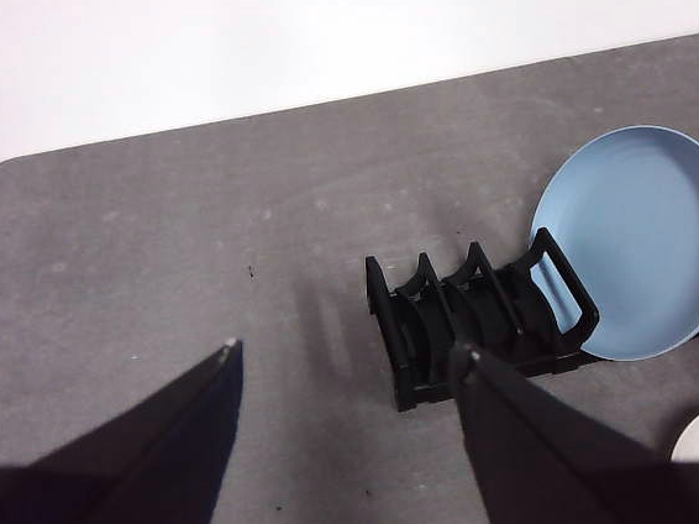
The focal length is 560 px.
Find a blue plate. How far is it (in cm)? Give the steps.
Location: (636, 209)
Endpoints: (598, 137), (689, 336)
Size in pixels = √((689 - 598)² + (336 - 137)²) = 219 px
True size ≈ 19.2 cm
Depth = focal length × true size / size in pixels = 560 × 19.2 / 219 = 49.1 cm
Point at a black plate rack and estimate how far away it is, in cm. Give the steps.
Location: (419, 349)
Endpoints: (382, 334), (582, 285)
Size in pixels = √((582 - 382)² + (334 - 285)²) = 206 px
True size ≈ 18.2 cm
Depth = focal length × true size / size in pixels = 560 × 18.2 / 206 = 49.5 cm
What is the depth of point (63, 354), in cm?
57.0
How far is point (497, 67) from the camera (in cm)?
85.7
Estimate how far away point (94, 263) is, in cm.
64.7
